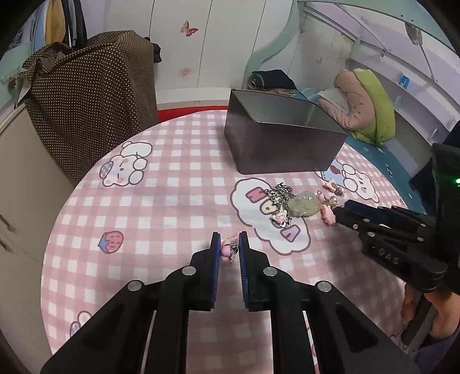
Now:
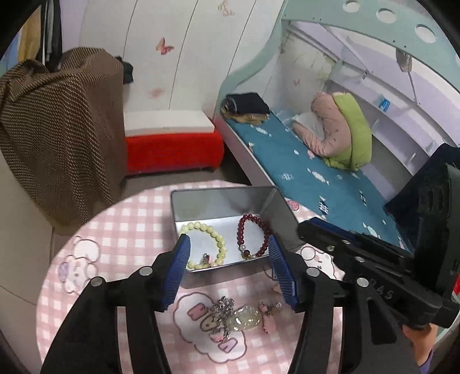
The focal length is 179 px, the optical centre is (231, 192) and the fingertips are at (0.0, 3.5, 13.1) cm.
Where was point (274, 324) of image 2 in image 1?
[333, 216]
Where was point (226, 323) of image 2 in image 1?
[287, 206]
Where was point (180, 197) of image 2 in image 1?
[242, 95]
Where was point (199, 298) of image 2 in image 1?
[257, 183]
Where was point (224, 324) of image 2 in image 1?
[284, 208]
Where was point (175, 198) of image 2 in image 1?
[235, 96]
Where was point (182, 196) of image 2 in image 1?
[244, 95]
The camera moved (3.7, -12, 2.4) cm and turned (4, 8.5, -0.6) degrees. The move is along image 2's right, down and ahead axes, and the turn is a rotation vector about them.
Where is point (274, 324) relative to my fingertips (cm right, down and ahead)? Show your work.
Match in image 1: (333, 216)
Lens distortion: too large to triangulate
Depth by eye: about 17.2 cm
Right of the camera: about 5.4 cm
Down from the camera: about 16.3 cm
Offset = (right, down, depth) - fingertips = (5.4, 16.3, 17.2) - (0.0, 3.5, 13.1) = (5.4, 12.8, 4.1) cm
Between the fingers? no
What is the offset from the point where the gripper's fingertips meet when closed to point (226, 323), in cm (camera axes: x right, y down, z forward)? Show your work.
Match in image 1: (287, 206)
Lens distortion: too large to triangulate
Depth by eye: about 16.0 cm
Right of the camera: about -0.5 cm
Down from the camera: about 14.6 cm
Offset = (right, down, depth) - fingertips = (-0.5, 14.6, 16.0) - (0.0, 3.5, 13.1) = (-0.5, 11.1, 2.9) cm
Between the fingers? no
